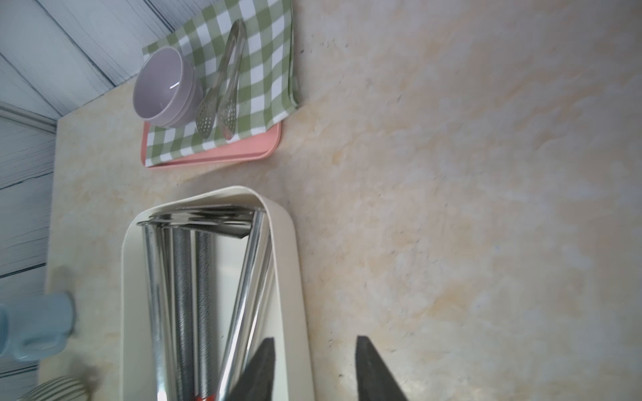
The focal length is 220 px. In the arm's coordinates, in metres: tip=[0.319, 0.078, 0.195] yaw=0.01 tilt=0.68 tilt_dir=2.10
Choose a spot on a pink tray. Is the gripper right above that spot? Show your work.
Pink tray: at (257, 146)
Going straight down, the gripper lands at: (377, 276)
Gap right in the picture ≈ -0.173 m
Gap up in the picture ≈ 0.170 m
Picture right, in the arm's axes = (cos(yaw), sin(yaw)) = (cos(0.01), sin(0.01)) = (1.000, 0.010)
Picture up, in the arm's axes = (-sin(yaw), cos(yaw)) = (-0.010, 1.000)
Move = gap right * picture right + gap up * picture up = -0.173 * (1.000, 0.010) + 0.170 * (-0.010, 1.000) = (-0.175, 0.168) m
Goal = tip + move = (0.319, 0.078) + (-0.175, 0.168) = (0.144, 0.246) m
Length of the move = sqrt((-0.175)^2 + 0.168^2) = 0.243 m
Lined up (within 0.02 m)? 0.243 >= 0.02, so no
